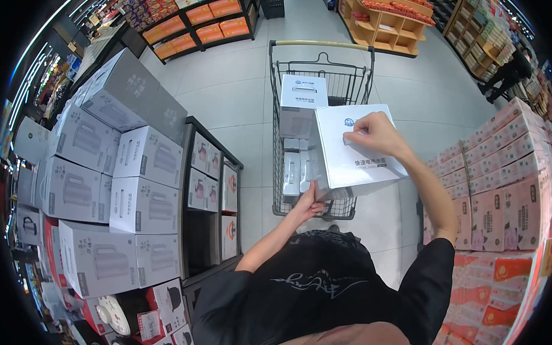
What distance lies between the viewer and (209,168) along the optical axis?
3.347 ft

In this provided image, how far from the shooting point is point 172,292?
554mm

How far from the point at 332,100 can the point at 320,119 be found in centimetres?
60.2

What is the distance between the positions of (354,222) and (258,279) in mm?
1422

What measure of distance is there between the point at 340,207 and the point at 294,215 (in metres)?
0.556

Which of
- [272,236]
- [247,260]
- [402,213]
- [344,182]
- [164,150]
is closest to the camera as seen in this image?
[344,182]

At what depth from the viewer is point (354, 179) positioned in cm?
34.6

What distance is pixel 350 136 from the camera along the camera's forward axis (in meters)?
0.334

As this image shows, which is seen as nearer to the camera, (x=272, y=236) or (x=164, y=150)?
(x=272, y=236)

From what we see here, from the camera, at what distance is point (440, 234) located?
0.250 m

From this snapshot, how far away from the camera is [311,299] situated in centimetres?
22.5

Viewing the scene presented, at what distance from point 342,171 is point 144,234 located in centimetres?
63.6

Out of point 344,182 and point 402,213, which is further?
point 402,213

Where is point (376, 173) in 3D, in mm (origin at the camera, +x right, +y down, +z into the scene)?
(205, 2, 342)

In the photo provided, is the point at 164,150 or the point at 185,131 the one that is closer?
the point at 164,150

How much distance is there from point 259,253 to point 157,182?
456mm

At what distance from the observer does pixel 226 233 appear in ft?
3.945

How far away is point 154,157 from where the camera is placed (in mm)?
592

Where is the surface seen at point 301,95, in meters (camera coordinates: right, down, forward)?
(0.099, -0.308, 0.699)

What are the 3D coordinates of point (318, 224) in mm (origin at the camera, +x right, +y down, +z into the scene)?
(341, 420, 1424)

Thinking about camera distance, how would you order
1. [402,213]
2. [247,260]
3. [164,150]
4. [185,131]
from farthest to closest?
[402,213] > [185,131] > [164,150] > [247,260]

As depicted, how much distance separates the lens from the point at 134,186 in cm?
48.3

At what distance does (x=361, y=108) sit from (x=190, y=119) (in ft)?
2.619
